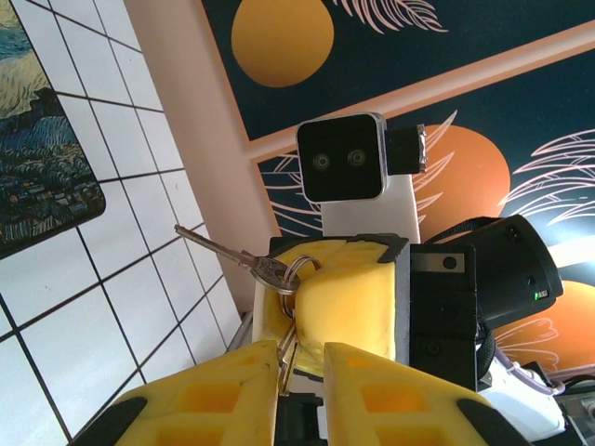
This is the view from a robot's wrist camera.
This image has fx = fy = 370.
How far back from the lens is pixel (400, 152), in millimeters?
It's 180 millimeters away.
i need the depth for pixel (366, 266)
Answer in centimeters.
12 centimeters from the camera.
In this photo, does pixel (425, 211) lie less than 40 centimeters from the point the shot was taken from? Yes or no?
no
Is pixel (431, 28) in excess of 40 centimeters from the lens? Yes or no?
yes
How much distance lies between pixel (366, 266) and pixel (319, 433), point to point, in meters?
Best guess: 0.35 meters.
